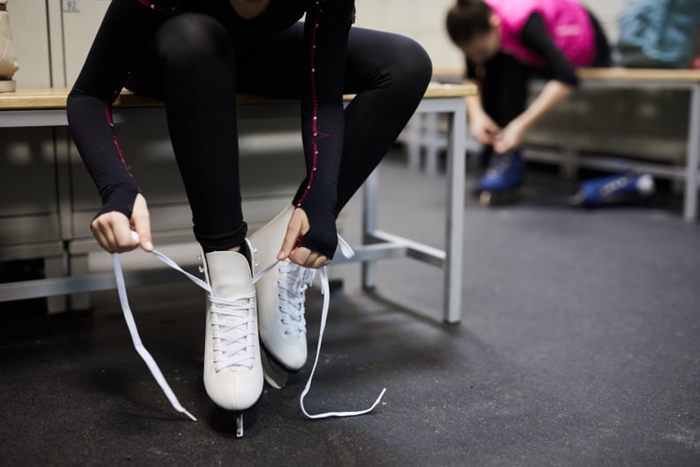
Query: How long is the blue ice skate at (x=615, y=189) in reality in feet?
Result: 0.9 feet
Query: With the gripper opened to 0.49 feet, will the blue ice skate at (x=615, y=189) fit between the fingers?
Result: Yes
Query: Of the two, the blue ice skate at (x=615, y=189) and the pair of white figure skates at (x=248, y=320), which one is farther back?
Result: The blue ice skate
